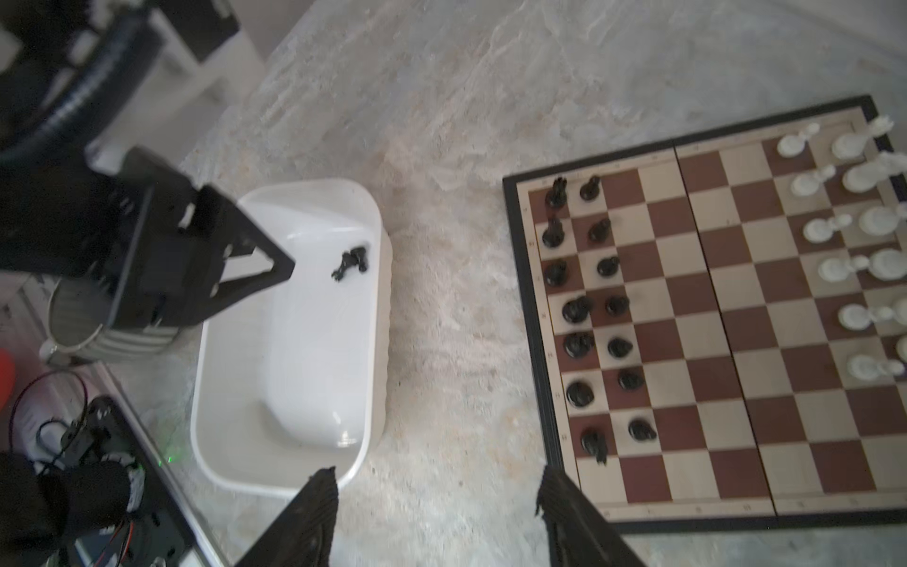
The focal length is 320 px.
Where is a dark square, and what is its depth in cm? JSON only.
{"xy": [725, 249], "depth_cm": 25.6}
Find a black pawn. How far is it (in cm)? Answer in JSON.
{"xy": [581, 396], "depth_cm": 25.3}
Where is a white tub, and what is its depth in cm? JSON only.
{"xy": [291, 381], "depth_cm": 32.9}
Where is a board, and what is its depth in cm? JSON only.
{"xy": [779, 445], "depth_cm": 22.8}
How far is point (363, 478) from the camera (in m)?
0.299
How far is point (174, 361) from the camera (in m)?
0.364
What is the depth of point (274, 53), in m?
0.414
